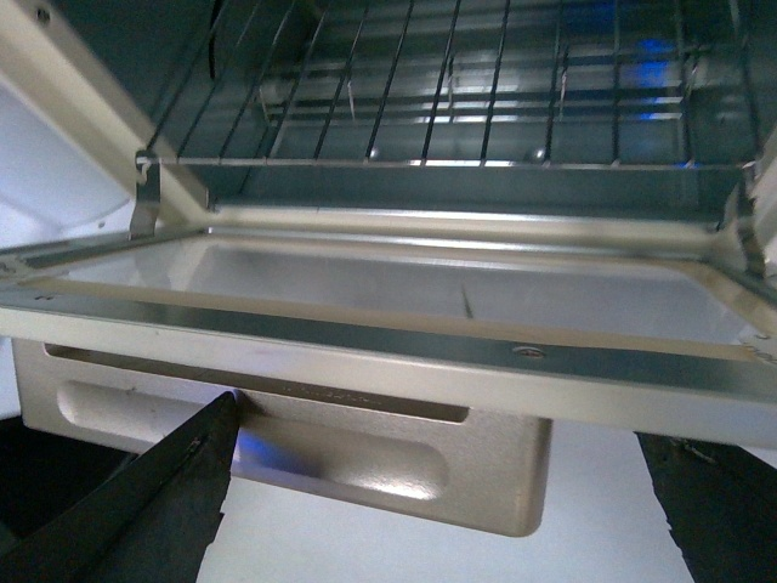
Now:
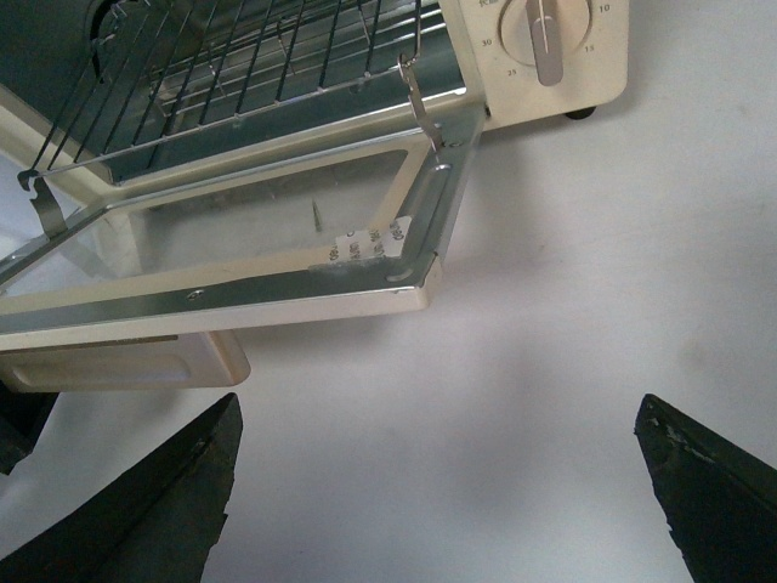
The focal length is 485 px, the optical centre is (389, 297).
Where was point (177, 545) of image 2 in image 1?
on the gripper
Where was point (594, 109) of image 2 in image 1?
out of view
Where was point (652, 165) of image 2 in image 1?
out of view
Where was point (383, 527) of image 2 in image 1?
out of view
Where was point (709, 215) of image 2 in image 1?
out of view
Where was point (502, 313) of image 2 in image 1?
hidden
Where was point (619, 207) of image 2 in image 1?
out of view
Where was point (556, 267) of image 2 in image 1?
hidden
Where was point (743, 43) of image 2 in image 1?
out of view
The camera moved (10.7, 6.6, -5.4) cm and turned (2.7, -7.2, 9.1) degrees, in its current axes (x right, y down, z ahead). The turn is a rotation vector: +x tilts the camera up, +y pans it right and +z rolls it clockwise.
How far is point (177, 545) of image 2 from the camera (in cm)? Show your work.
Same point in image 1: it moves with the camera, so can't triangulate
Estimated depth ≈ 7.5 cm
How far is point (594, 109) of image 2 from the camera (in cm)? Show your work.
Same point in image 1: out of view, so can't triangulate
Estimated depth ≈ 25.9 cm
